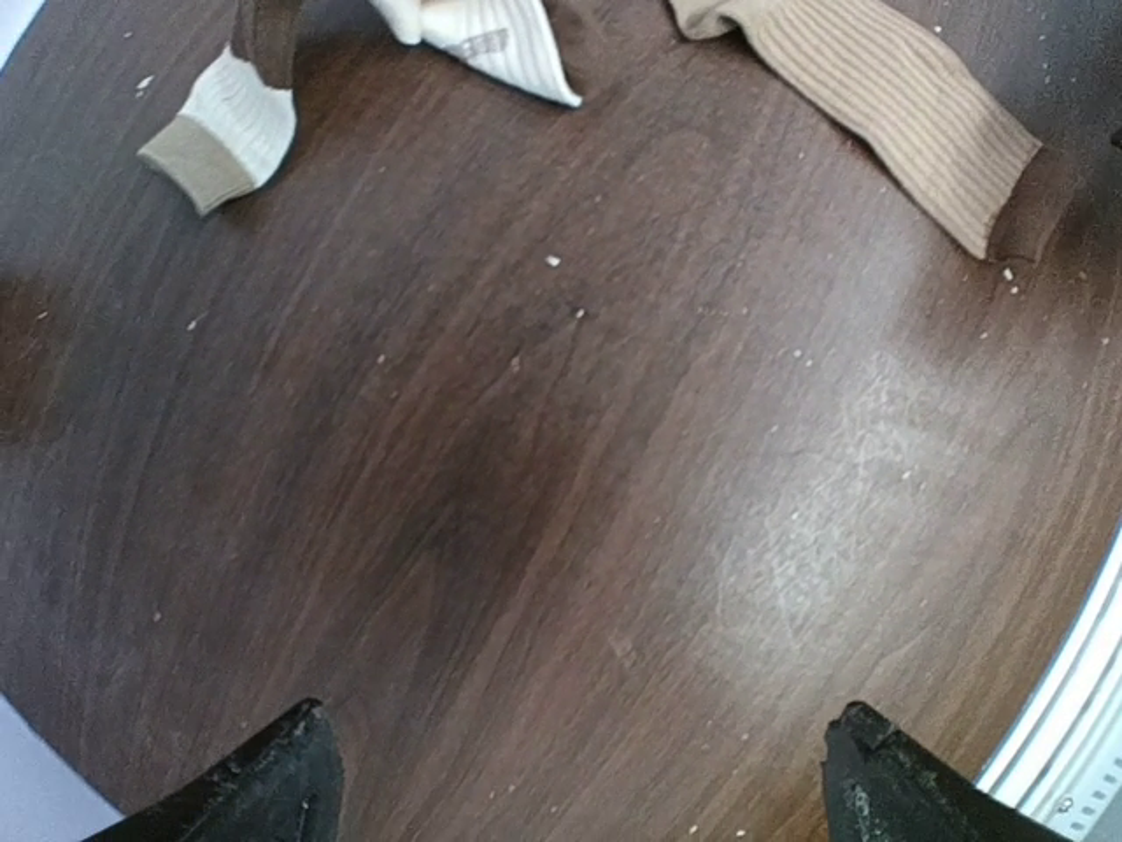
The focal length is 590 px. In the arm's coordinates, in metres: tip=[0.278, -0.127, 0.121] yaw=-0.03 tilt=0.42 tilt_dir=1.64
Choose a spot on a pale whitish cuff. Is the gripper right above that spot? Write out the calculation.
Pale whitish cuff: at (232, 132)
Where the gripper would land: (596, 583)
Error right in the picture ≈ -0.152 m
Error up in the picture ≈ 0.181 m
Picture right, in the arm's axes = (cos(yaw), sin(yaw)) = (cos(-0.03), sin(-0.03)) = (1.000, -0.030)
Picture up, in the arm's axes = (-sin(yaw), cos(yaw)) = (0.030, 1.000)
Move = error right × picture right + error up × picture up = -0.152 × (1.000, -0.030) + 0.181 × (0.030, 1.000) = (-0.147, 0.186) m
New position = tip + move = (0.278, -0.127) + (-0.147, 0.186) = (0.131, 0.059) m
Length of the move = √((-0.147)² + 0.186²) = 0.237 m
Lined up (within 0.02 m)? 0.237 ≥ 0.02, so no
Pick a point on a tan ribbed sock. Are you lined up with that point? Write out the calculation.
Tan ribbed sock: at (854, 57)
Where the gripper would land: (596, 583)
Error right in the picture ≈ 0.112 m
Error up in the picture ≈ 0.215 m
Picture right, in the arm's axes = (cos(yaw), sin(yaw)) = (cos(-0.03), sin(-0.03)) = (1.000, -0.030)
Picture up, in the arm's axes = (-sin(yaw), cos(yaw)) = (0.030, 1.000)
Move = error right × picture right + error up × picture up = 0.112 × (1.000, -0.030) + 0.215 × (0.030, 1.000) = (0.118, 0.212) m
New position = tip + move = (0.278, -0.127) + (0.118, 0.212) = (0.396, 0.085) m
Length of the move = √(0.118² + 0.212²) = 0.243 m
Lined up (within 0.02 m)? 0.243 ≥ 0.02, so no
